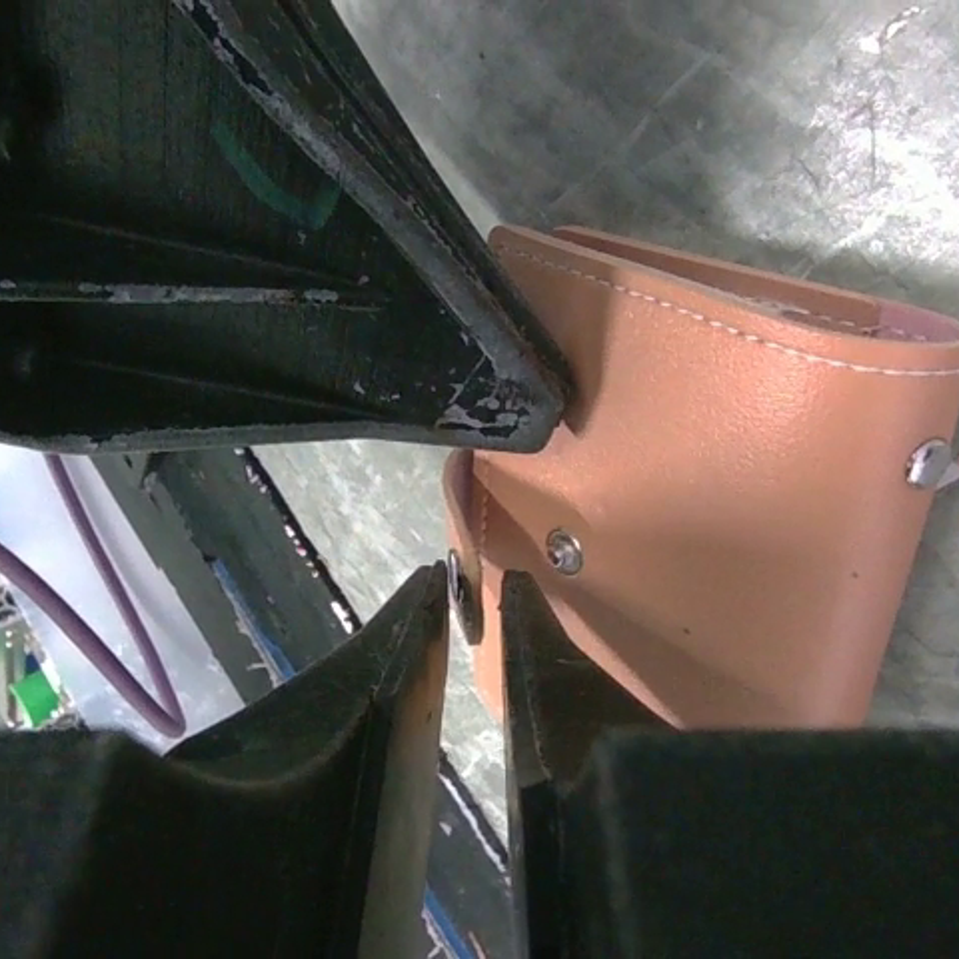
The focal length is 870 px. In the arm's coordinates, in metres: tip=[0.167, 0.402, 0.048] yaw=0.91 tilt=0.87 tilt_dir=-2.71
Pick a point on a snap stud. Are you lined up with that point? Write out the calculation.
Snap stud: pixel (562, 552)
Where the gripper would land, going straight down: (533, 550)
Offset right in the image ~ 0.008 m
Offset up in the image ~ 0.003 m
Image right, in the arm's axes = (cos(yaw), sin(yaw)) = (cos(0.91), sin(0.91)) = (0.614, 0.790)
Image up, in the arm's axes = (-sin(yaw), cos(yaw)) = (-0.790, 0.614)
Move = offset right * image right + offset up * image up = 0.008 * (0.614, 0.790) + 0.003 * (-0.790, 0.614) = (0.003, 0.008) m
Target = tip + move = (0.167, 0.402) + (0.003, 0.008) = (0.170, 0.410) m
Length of the move = sqrt(0.003**2 + 0.008**2) = 0.009 m
Lined up (within 0.02 m)? 0.009 < 0.02, so yes
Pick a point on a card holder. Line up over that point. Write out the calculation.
Card holder: pixel (722, 522)
Where the gripper would land, going straight down: (533, 550)
Offset right in the image ~ 0.038 m
Offset up in the image ~ 0.023 m
Image right, in the arm's axes = (cos(yaw), sin(yaw)) = (cos(0.91), sin(0.91)) = (0.614, 0.790)
Image up, in the arm's axes = (-sin(yaw), cos(yaw)) = (-0.790, 0.614)
Move = offset right * image right + offset up * image up = 0.038 * (0.614, 0.790) + 0.023 * (-0.790, 0.614) = (0.005, 0.044) m
Target = tip + move = (0.167, 0.402) + (0.005, 0.044) = (0.172, 0.446) m
Length of the move = sqrt(0.005**2 + 0.044**2) = 0.044 m
Lined up before the move (within 0.02 m)? 0.044 >= 0.02, so no
